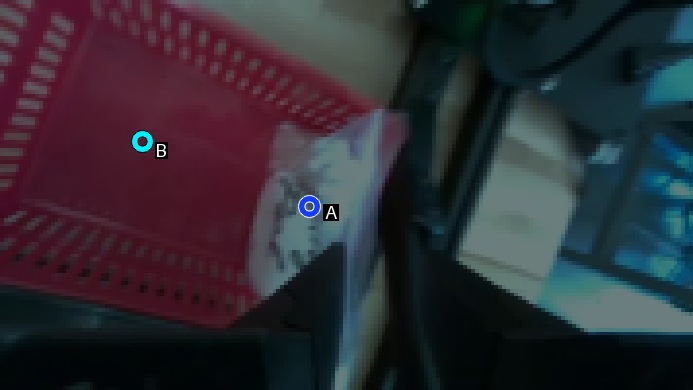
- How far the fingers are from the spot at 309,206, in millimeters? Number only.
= 39
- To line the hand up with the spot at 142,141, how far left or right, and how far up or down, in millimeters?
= left 110, then up 21
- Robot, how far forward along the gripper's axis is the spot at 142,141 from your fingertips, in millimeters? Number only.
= 72
